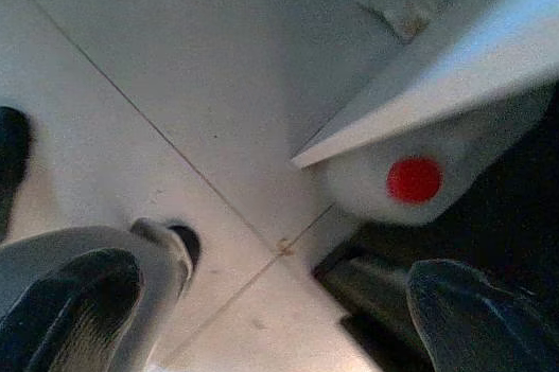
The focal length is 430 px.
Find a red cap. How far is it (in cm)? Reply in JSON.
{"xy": [414, 177], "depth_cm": 38.2}
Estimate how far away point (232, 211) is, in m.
0.610
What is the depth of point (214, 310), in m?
0.630
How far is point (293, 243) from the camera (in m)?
0.615
